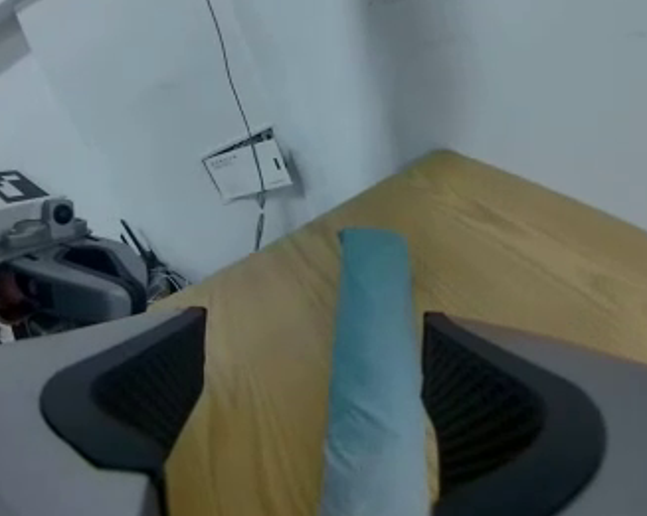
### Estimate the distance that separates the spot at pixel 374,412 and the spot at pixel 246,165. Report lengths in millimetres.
About 990mm

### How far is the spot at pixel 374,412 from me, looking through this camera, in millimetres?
About 183mm

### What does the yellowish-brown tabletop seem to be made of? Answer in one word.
Wood

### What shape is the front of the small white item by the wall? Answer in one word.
Rectangular

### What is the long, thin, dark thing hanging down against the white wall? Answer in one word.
Cable

